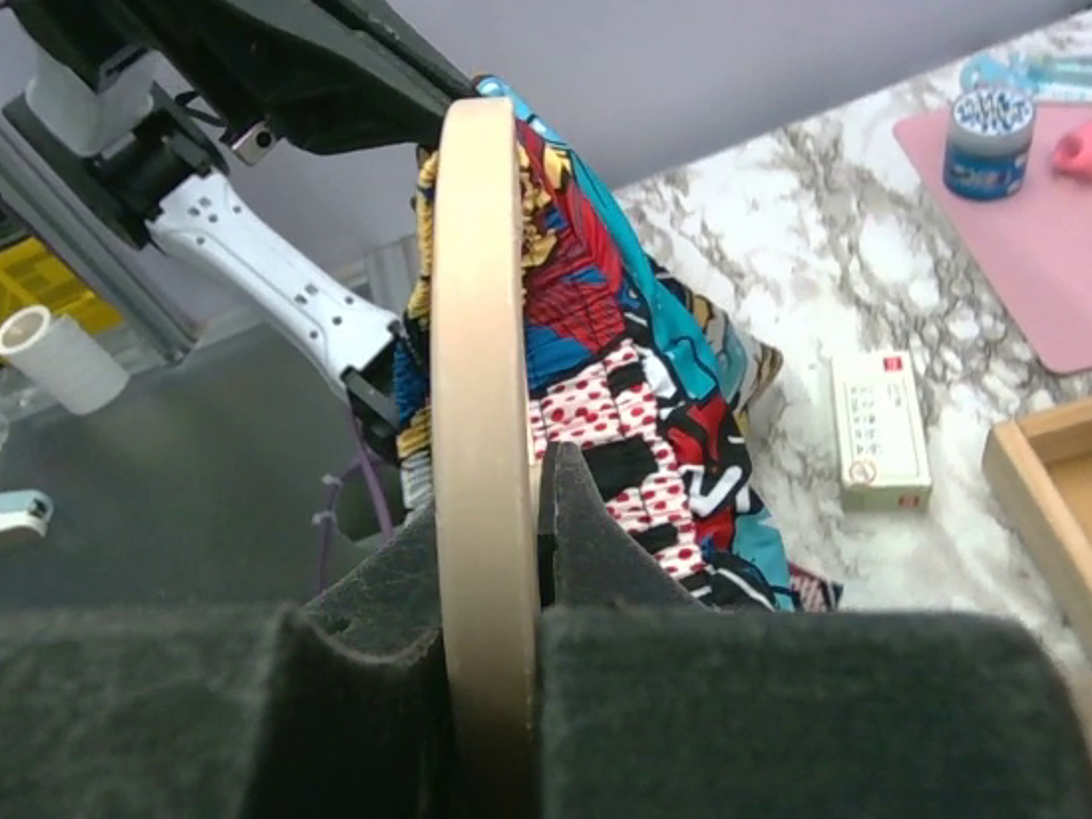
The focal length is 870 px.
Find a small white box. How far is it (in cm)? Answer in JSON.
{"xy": [880, 428], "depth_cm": 58.2}
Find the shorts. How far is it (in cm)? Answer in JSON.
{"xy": [611, 382], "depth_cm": 22.7}
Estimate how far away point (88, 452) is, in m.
0.812
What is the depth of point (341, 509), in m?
0.691
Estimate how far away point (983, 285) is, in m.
0.674
